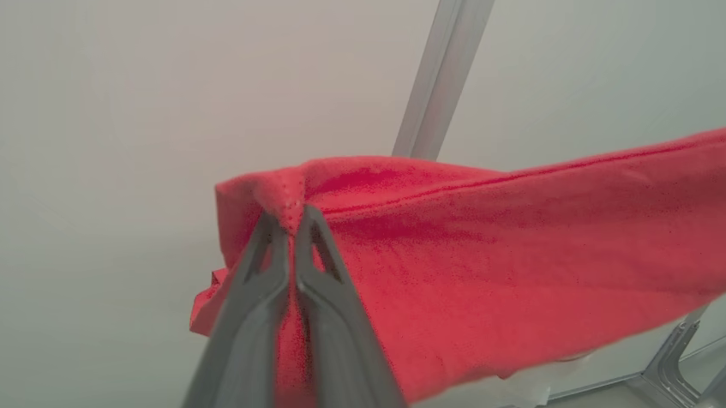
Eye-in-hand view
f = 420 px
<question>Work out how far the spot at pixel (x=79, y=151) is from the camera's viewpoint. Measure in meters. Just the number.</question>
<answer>0.292</answer>
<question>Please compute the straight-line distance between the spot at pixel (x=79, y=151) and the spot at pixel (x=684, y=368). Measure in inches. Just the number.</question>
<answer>53.3</answer>
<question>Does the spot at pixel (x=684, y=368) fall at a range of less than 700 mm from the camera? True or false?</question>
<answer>false</answer>
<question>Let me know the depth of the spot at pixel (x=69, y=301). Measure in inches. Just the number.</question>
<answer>13.7</answer>
